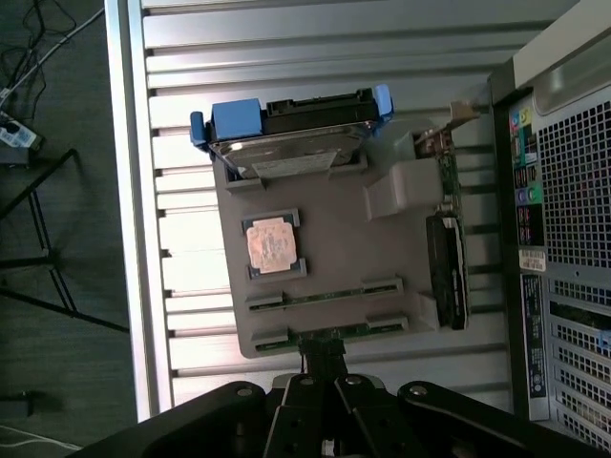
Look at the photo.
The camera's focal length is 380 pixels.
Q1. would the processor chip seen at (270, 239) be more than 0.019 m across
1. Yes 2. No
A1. 1.

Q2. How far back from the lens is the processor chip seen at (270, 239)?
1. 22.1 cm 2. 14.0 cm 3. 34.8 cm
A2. 3.

